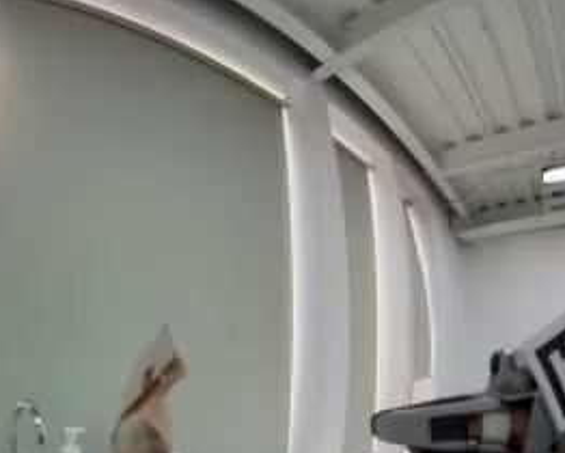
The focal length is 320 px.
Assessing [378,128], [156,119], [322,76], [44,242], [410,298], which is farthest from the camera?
[378,128]

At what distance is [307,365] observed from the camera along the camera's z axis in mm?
1555

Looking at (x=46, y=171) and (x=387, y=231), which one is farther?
(x=387, y=231)

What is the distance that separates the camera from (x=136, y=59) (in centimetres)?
131.8

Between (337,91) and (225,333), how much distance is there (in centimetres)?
181.7

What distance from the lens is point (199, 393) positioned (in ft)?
3.48

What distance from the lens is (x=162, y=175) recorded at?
1215mm

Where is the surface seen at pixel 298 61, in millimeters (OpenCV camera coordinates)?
(145, -969, 2075)

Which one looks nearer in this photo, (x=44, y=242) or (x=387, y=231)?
(x=44, y=242)

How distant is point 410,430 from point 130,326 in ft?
2.95

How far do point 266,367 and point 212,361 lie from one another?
328 mm

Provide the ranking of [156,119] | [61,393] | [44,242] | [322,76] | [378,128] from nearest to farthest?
[61,393], [44,242], [156,119], [322,76], [378,128]

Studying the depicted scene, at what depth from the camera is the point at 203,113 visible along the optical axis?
1.52m

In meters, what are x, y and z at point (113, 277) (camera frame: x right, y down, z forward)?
(-0.512, 0.138, 0.921)

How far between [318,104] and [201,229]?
120.0 centimetres

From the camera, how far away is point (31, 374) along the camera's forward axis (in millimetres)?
617

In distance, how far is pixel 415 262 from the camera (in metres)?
2.90

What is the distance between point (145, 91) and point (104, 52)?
0.753 feet

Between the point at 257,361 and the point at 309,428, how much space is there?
0.46m

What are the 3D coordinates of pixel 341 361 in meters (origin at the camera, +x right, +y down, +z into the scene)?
(0.325, 0.634, 1.621)

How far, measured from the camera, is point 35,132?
2.828 feet

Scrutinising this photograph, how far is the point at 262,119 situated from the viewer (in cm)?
189.0

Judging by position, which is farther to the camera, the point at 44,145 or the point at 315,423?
the point at 315,423
